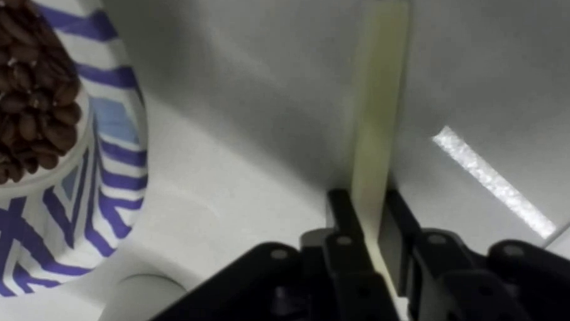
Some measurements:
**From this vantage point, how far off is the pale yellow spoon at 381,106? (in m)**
0.145 meters

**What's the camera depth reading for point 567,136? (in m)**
0.153 meters

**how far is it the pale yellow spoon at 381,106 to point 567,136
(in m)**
0.064 meters

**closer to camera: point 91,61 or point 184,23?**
point 91,61

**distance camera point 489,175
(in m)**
0.164 meters

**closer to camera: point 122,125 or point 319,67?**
point 122,125

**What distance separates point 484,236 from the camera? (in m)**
0.182 meters

